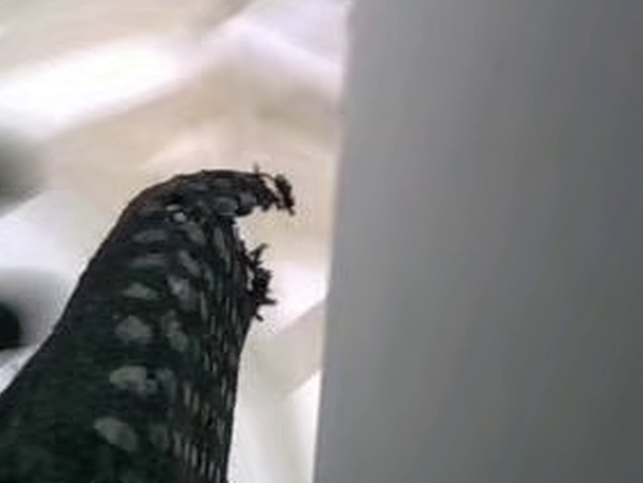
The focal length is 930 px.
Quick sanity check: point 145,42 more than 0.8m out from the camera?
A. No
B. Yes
A
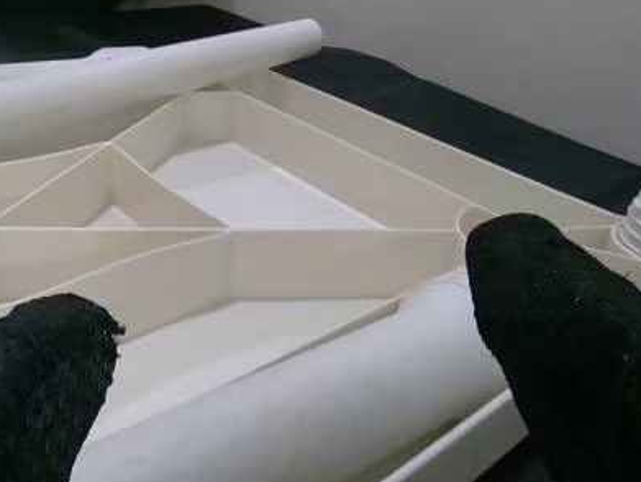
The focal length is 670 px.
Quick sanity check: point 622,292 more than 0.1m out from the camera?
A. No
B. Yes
A
